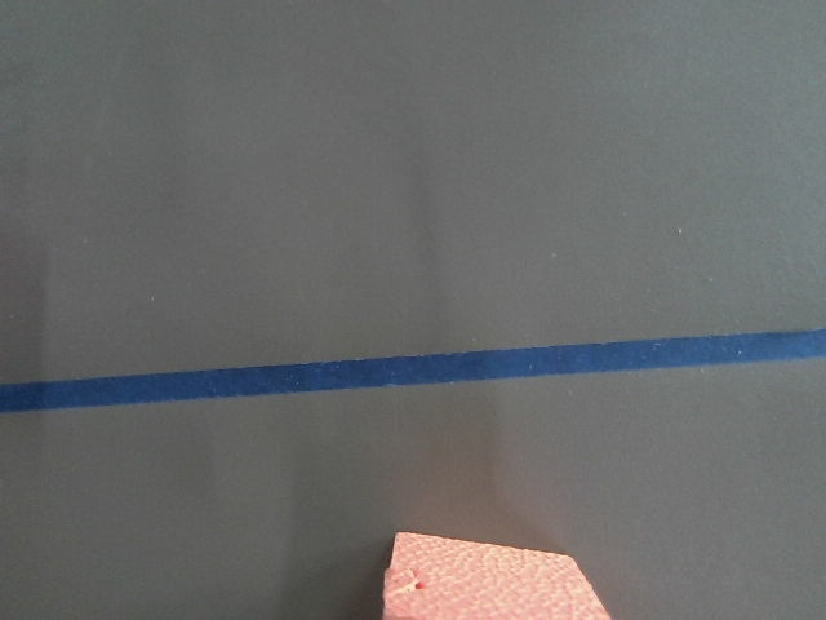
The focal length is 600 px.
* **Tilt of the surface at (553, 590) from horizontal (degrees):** 89
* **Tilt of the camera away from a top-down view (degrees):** 3
